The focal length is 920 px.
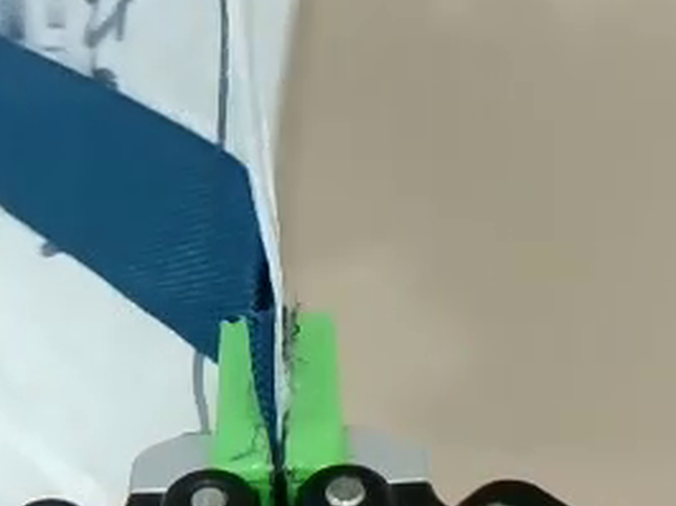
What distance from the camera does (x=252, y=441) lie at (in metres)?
0.122

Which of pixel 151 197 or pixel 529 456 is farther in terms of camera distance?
pixel 529 456

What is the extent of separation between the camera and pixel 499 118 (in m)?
0.370

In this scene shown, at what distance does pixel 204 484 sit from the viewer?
0.109m

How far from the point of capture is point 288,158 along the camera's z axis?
394 mm

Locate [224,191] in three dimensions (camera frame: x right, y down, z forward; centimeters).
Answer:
(-1.9, -1.0, 15.2)

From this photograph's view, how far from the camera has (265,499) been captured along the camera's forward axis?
4.54 inches

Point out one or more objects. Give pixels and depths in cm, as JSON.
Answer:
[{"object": "blue handle", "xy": [102, 189], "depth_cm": 18.3}]

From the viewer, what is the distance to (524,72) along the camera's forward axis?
36.2 cm

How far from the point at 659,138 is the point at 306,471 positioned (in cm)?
28.7

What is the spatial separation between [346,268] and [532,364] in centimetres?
9.2

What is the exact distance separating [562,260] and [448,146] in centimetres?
6.8

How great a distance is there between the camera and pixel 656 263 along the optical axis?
0.374m

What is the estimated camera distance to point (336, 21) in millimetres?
372

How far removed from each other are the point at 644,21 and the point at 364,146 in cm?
12.7

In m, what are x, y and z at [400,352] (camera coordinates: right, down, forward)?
(0.028, 0.044, 0.410)

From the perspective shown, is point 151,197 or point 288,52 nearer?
point 151,197
